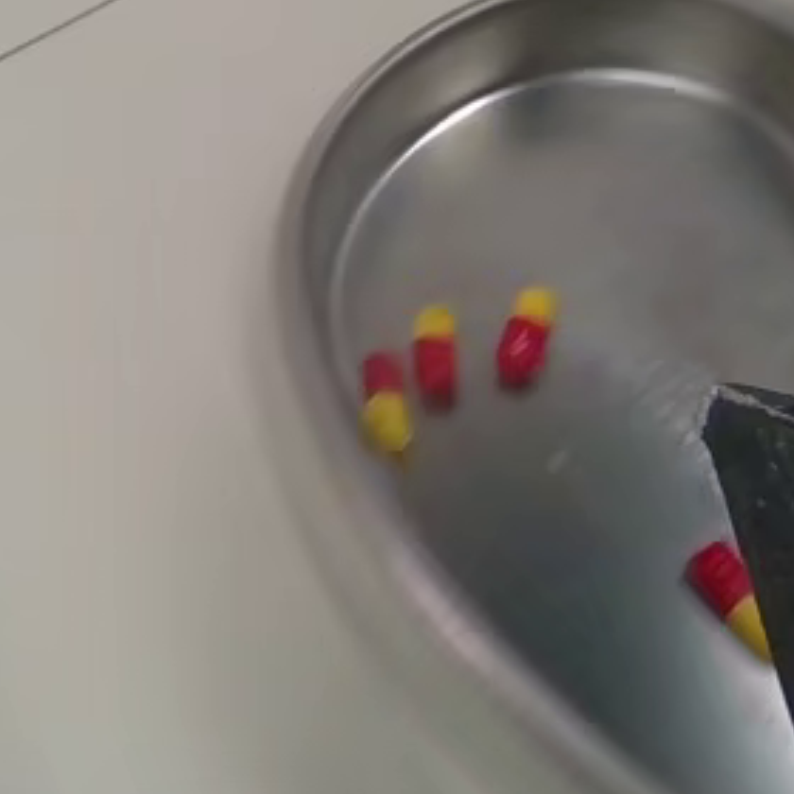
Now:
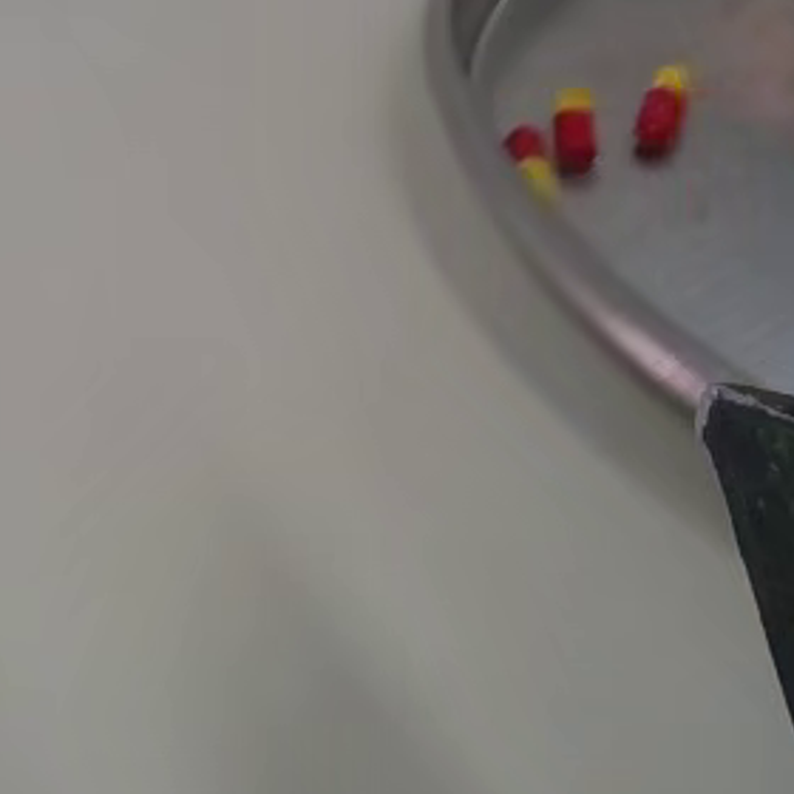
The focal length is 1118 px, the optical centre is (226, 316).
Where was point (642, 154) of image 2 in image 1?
[503, 389]
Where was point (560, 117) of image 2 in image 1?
[420, 344]
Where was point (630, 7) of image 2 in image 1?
[501, 205]
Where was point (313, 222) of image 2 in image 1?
[161, 445]
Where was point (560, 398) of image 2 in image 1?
[397, 677]
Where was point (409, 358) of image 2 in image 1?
[247, 619]
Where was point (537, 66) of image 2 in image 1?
[399, 275]
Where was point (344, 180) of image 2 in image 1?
[196, 394]
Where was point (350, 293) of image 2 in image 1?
[192, 535]
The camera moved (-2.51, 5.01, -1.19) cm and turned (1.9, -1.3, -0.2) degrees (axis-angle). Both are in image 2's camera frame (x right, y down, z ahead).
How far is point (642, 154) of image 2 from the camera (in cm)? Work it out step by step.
In image 1: (503, 389)
Lens distortion: small
Without the rotation = (503, 389) rotated by (-1.9, 1.3, 0.2) degrees = (531, 428)
Parallax in y = 428 - 154 = 274 px
Pixels from centre = 428 - 316 = 112 px
Depth = (focal length * move down - pixels from centre * move ahead) / parallax = (1118 * 5.01 - 112 * (-1.19)) / 274 = (5601.18 - (-133.28)) / 274 = 5734.46 / 274 = 20.9 cm
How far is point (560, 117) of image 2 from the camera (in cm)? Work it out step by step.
In image 1: (420, 344)
Lens distortion: small
Without the rotation = (420, 344) rotated by (-1.9, 1.3, 0.2) degrees = (446, 382)
Parallax in y = 382 - 117 = 265 px
Pixels from centre = 382 - 316 = 66 px
Depth = (focal length * move down - pixels from centre * move ahead) / parallax = (1118 * 5.01 - 66 * (-1.19)) / 265 = (5601.18 - (-78.54)) / 265 = 5679.72 / 265 = 21.4 cm
